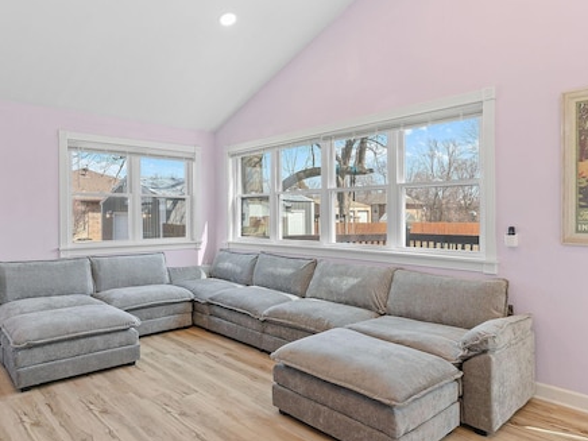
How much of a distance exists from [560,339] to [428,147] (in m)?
1.79

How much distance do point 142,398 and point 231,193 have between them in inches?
130

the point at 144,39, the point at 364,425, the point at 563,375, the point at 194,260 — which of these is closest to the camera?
the point at 364,425

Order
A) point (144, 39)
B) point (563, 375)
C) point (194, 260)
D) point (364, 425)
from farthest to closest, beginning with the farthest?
1. point (194, 260)
2. point (144, 39)
3. point (563, 375)
4. point (364, 425)

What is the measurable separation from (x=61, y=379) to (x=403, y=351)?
264 centimetres

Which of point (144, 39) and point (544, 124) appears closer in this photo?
point (544, 124)

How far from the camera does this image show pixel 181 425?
2.66 m

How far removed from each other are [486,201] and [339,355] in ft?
5.78

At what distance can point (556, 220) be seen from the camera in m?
3.06

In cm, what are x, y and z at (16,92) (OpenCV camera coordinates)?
(-279, -129, 415)

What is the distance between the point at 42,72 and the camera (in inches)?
158

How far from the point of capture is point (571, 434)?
8.70ft

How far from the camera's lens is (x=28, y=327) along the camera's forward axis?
3.23m

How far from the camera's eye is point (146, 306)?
4.41m

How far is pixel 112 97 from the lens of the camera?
4674 millimetres

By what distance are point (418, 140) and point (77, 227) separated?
3.83m

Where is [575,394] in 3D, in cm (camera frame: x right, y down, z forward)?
(187, 116, 298)

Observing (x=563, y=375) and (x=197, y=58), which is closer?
(x=563, y=375)

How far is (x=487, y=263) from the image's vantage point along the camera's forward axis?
3.39m

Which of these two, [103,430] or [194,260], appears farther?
[194,260]

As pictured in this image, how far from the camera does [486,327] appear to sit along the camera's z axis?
2700 mm

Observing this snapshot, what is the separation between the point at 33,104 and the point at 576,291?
16.8ft

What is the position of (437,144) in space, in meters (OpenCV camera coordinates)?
(1.24, -0.66, 3.81)
